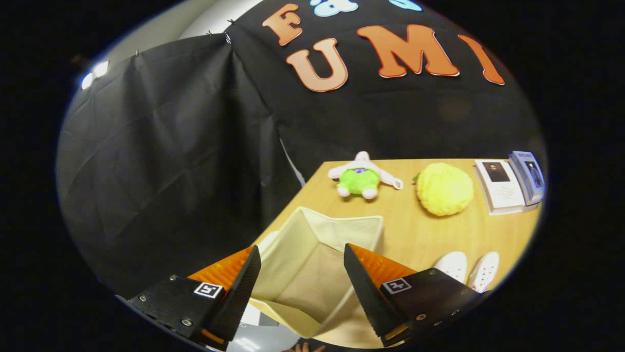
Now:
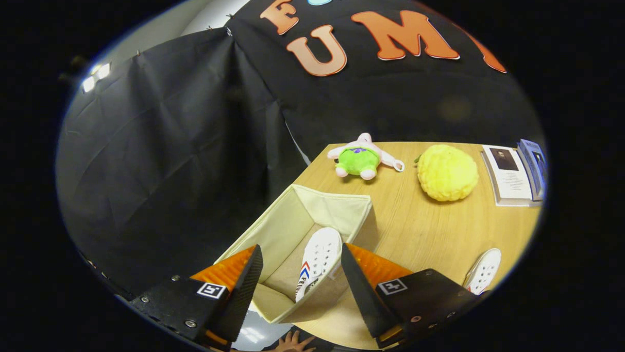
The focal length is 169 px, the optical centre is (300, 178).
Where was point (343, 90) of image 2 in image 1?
[341, 107]
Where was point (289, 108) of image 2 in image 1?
[285, 123]
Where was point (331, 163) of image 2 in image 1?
[329, 182]
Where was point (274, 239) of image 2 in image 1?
[283, 260]
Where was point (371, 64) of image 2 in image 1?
[372, 81]
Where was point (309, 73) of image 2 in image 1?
[307, 87]
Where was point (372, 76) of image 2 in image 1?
[370, 94]
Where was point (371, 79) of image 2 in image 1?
[369, 97]
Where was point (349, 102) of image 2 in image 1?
[345, 119]
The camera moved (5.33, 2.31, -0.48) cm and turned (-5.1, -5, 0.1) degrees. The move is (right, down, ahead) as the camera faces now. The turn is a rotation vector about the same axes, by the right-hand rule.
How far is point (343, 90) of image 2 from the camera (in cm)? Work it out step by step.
Match in image 1: (341, 107)
Lens distortion: too large to triangulate
Depth by eye ≈ 69.8 cm
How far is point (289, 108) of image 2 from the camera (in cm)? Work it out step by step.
Match in image 1: (285, 123)
Lens distortion: too large to triangulate
Depth by eye ≈ 100.7 cm
